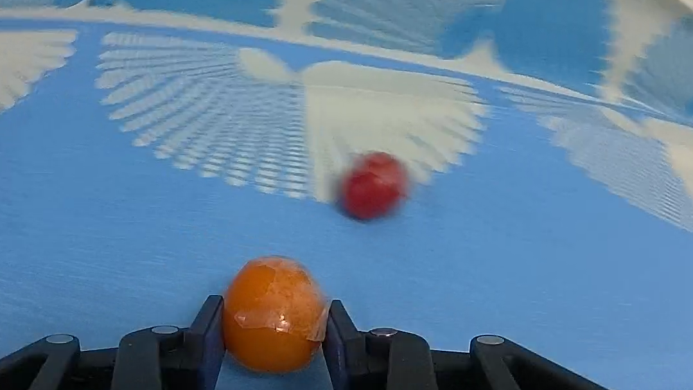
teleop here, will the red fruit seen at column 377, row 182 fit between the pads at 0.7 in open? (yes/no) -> No.
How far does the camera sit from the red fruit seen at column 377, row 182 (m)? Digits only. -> 0.215
